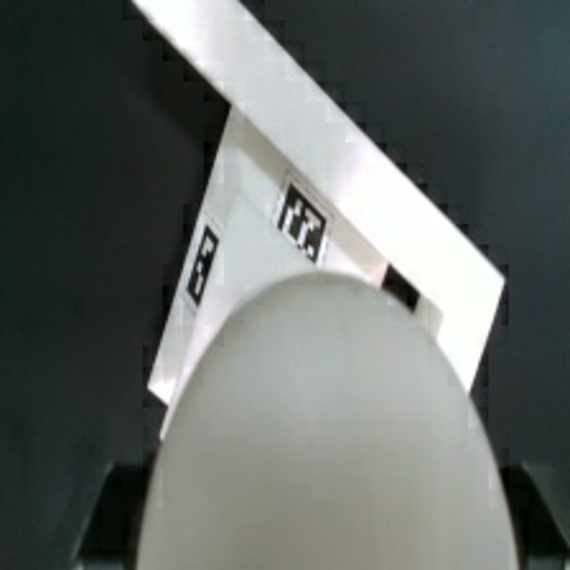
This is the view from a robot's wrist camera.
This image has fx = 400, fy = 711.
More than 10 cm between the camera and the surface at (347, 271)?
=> yes
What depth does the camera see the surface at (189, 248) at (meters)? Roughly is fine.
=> 0.19 m
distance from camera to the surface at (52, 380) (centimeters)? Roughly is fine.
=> 20 cm
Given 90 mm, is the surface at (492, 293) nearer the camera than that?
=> no
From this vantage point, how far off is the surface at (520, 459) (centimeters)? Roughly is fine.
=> 21 cm
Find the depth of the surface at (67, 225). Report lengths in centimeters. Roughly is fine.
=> 19 cm
